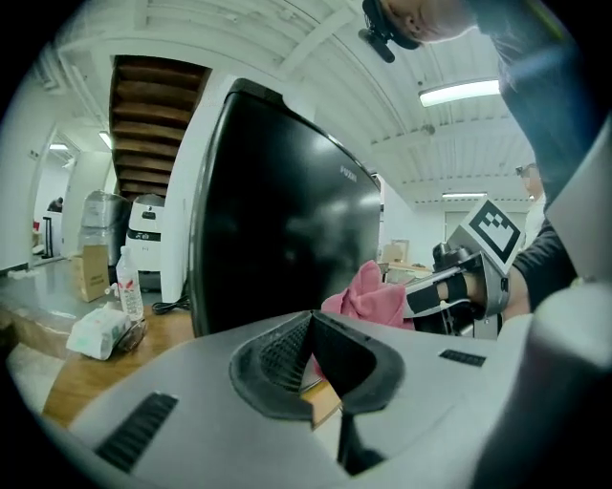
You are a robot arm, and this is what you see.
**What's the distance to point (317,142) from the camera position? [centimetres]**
I'd say 20.6 centimetres.

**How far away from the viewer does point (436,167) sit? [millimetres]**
I'd say 2412 millimetres.

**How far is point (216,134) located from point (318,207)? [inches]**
Close to 6.5 inches.

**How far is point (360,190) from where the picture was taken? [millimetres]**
It's about 304 millimetres away.

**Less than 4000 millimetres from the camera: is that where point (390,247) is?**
no

